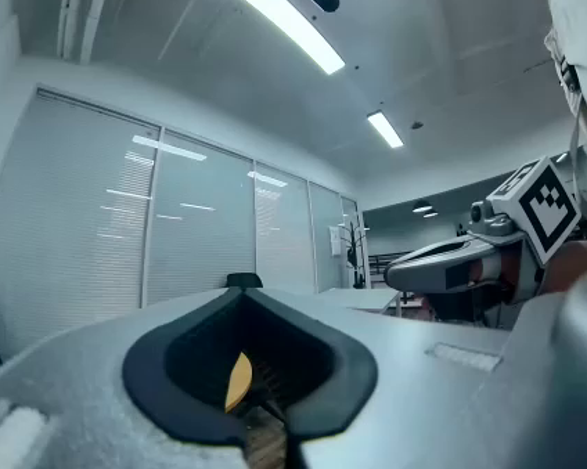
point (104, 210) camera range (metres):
1.04
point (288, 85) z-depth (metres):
2.43
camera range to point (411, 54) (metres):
2.17
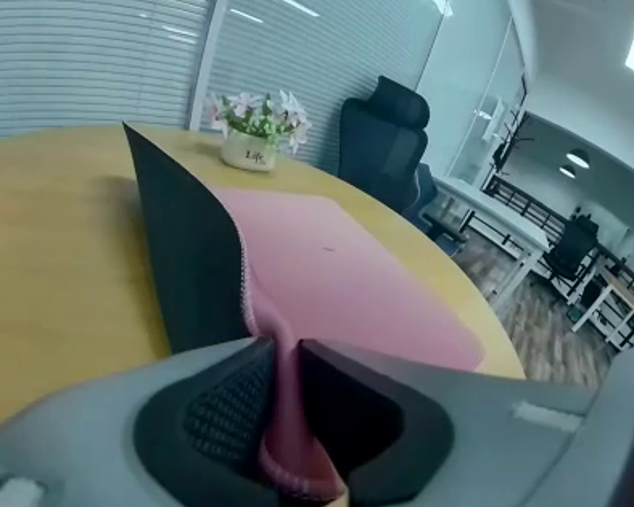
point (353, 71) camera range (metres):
0.85
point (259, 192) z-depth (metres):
0.41
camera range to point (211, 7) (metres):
0.42
